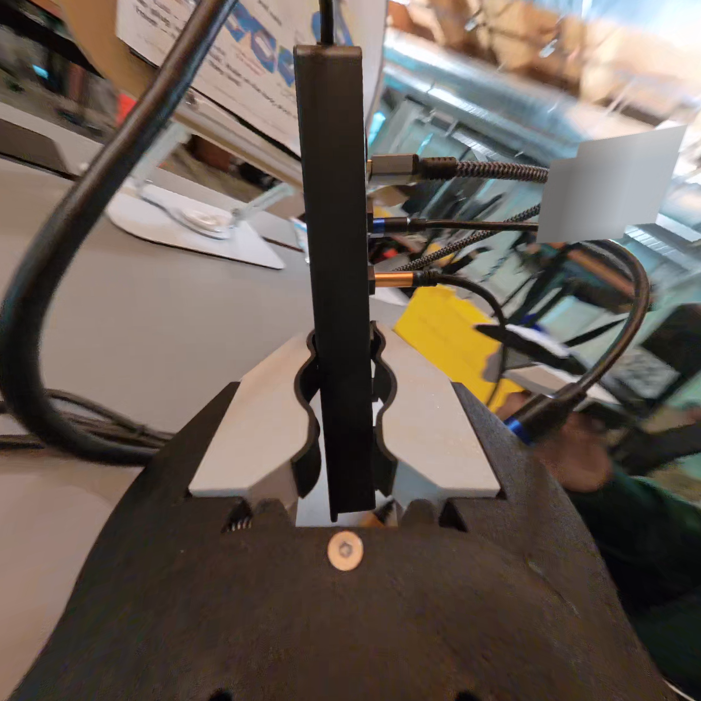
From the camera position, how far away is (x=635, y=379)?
0.865ft

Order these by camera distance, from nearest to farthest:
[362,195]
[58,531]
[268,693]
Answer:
[268,693] < [362,195] < [58,531]

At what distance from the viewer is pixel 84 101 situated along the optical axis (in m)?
2.482

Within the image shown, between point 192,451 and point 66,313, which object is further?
point 66,313

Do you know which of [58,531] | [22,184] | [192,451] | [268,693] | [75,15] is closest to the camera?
[268,693]

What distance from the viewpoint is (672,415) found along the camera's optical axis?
2474mm

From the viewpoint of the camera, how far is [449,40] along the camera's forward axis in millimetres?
4699

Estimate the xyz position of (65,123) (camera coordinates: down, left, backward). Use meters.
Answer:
(-1.745, 2.185, -2.258)

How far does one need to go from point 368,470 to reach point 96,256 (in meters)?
0.291

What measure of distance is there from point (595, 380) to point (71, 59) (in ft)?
5.960

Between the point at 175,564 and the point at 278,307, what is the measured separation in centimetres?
33.6

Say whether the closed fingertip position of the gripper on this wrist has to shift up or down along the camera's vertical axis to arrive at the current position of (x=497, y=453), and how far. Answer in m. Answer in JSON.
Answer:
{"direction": "down", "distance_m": 0.040}

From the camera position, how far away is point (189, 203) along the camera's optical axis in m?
0.442

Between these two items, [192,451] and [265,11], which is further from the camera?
[265,11]

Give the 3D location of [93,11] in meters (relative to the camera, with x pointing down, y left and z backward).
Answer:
(-0.223, 0.170, -0.194)

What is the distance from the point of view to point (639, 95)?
11.452ft

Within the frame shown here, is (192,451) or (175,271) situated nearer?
(192,451)

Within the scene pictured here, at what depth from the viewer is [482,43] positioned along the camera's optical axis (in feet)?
14.519

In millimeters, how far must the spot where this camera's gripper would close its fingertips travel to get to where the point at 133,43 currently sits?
260

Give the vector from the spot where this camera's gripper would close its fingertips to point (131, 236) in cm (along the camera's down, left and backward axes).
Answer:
(-10.2, 22.4, -14.9)

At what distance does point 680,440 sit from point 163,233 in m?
2.257

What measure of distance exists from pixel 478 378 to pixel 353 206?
1.433 feet

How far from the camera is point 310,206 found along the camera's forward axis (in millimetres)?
93

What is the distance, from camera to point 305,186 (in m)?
0.092

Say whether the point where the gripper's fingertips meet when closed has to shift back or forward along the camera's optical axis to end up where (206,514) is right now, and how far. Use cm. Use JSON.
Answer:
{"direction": "back", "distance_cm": 9.4}

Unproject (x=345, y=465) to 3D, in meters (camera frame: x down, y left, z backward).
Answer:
(0.046, 0.002, -0.117)

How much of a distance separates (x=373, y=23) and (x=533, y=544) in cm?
55.1
